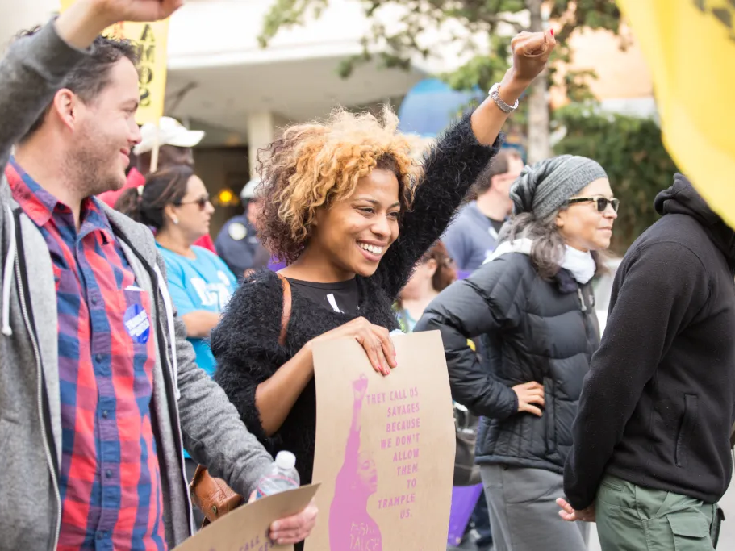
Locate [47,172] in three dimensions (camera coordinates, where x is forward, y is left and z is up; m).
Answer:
(1.97, 0.70, 0.23)

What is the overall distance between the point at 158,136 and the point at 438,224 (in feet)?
10.4

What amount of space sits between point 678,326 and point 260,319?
124 cm

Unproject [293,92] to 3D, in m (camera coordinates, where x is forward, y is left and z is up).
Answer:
(16.83, 1.38, 3.41)

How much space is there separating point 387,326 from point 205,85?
14.7 metres

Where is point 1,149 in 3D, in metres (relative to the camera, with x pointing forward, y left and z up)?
(1.59, 0.64, 0.22)

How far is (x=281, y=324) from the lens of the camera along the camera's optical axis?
2.45 meters

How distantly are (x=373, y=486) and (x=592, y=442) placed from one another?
827mm

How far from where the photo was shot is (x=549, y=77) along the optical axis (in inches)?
465

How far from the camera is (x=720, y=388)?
2772mm

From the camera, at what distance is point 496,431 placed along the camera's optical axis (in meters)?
3.70

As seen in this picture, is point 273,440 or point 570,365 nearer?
point 273,440

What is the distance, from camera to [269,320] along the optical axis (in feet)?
7.98

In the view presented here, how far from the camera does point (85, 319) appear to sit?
75.5 inches

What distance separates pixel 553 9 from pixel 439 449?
10057mm

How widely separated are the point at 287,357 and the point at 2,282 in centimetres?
86

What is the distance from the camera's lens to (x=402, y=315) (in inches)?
220

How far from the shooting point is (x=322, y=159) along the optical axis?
8.40 feet

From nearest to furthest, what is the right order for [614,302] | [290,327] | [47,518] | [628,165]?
[47,518]
[290,327]
[614,302]
[628,165]

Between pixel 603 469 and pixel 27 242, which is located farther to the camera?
pixel 603 469

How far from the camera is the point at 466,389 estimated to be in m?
3.66

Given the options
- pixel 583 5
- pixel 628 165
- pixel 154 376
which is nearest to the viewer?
pixel 154 376
